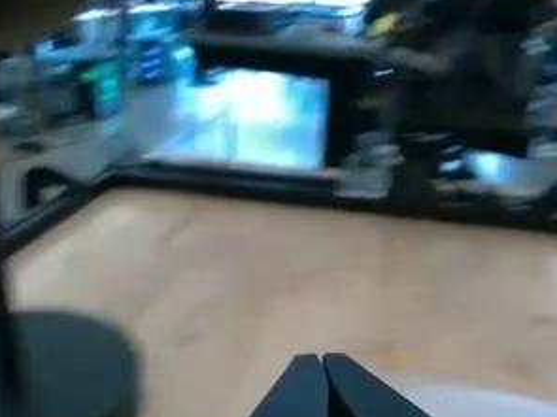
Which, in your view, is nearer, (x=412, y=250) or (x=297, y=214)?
(x=412, y=250)

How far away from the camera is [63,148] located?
359.8 centimetres

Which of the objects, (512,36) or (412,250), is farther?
(412,250)

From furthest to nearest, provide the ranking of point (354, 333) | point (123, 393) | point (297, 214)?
point (297, 214) → point (354, 333) → point (123, 393)

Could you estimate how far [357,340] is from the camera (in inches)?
17.57

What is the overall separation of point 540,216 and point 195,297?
40.9 centimetres

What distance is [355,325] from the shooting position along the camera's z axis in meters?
0.467

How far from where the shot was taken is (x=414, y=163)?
2.318 feet

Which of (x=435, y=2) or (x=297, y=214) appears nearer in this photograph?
(x=435, y=2)

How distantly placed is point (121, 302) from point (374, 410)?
1.405 feet

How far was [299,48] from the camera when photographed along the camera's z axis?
1.140 m

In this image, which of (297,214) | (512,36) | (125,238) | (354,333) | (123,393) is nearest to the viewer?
(123,393)

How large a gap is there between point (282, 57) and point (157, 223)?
1.984ft

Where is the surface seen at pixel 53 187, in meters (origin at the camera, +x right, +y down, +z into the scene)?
(-0.258, -0.023, 0.697)

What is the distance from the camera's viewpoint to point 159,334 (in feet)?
1.446

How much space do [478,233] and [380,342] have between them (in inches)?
10.84

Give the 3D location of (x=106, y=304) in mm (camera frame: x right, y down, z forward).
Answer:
(-137, 77, 477)

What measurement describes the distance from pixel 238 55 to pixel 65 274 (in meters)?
0.766

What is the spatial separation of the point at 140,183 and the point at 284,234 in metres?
0.222

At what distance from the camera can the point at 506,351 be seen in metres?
0.442

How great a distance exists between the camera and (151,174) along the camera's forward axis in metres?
0.762

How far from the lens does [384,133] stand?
709 mm

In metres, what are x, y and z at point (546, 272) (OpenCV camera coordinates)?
(0.252, 0.061, 0.579)
